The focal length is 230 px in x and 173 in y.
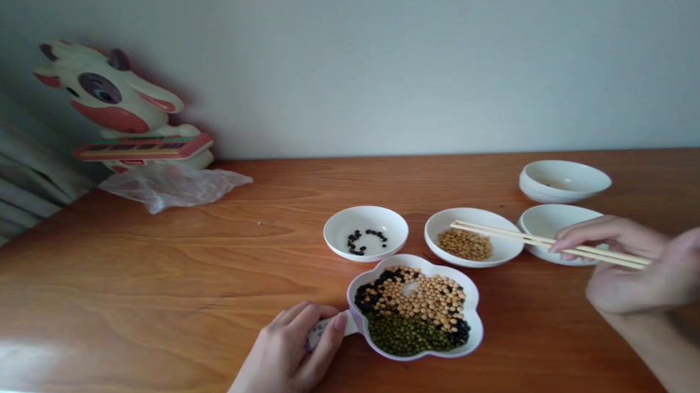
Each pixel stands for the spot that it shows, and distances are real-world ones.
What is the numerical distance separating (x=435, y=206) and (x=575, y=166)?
0.808 feet

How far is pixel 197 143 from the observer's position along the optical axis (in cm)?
53.7

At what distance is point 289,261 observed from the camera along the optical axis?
1.091 ft

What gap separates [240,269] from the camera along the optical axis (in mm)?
324

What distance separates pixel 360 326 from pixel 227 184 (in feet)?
1.473

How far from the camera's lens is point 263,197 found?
48.5 cm

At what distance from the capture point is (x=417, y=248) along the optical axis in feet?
1.117

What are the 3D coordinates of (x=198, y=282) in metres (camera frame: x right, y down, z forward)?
(-0.221, 0.166, 0.312)

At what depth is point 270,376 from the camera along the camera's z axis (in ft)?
0.544

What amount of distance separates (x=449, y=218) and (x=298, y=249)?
0.775 ft

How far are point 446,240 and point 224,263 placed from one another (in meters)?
0.341

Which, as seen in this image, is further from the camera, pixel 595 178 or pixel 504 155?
pixel 504 155

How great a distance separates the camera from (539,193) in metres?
0.389

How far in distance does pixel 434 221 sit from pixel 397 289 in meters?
0.131

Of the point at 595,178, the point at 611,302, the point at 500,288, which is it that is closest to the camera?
the point at 611,302

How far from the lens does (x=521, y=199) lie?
1.382 feet

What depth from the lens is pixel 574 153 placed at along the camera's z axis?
1.574 feet

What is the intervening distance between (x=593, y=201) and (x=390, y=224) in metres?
0.454

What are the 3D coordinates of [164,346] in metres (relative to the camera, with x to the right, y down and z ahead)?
(-0.217, 0.232, 0.236)

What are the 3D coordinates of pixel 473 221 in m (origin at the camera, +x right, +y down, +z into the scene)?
(0.168, 0.045, 0.304)

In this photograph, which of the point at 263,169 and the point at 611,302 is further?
the point at 263,169

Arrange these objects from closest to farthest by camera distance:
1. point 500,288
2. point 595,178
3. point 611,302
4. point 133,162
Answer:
1. point 611,302
2. point 500,288
3. point 595,178
4. point 133,162
